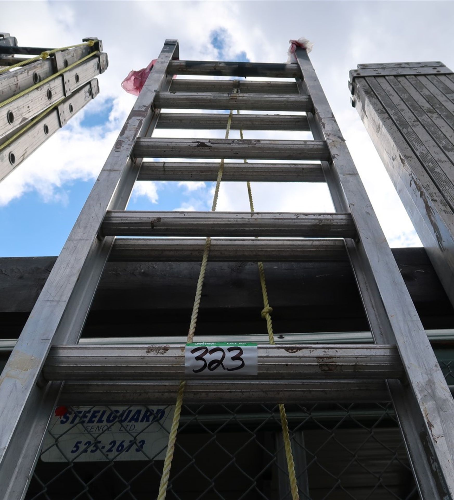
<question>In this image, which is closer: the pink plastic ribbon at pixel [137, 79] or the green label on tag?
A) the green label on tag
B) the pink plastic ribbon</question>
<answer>A) the green label on tag</answer>
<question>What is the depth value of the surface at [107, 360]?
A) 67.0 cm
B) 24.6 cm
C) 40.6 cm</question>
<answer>A) 67.0 cm</answer>
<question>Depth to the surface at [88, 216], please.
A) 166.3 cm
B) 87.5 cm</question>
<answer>B) 87.5 cm</answer>
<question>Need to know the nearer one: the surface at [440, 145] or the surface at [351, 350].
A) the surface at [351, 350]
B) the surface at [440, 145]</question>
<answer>A) the surface at [351, 350]</answer>
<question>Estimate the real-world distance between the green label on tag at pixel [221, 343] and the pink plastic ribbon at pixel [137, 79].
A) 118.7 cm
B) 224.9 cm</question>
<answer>A) 118.7 cm</answer>
